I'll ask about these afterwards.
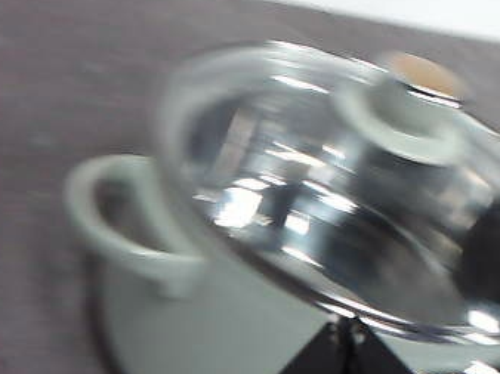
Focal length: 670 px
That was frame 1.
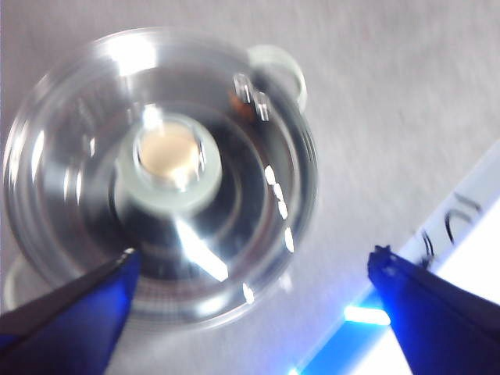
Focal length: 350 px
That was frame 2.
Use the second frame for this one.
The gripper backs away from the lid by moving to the right.
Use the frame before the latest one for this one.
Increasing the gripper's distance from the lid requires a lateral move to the left.
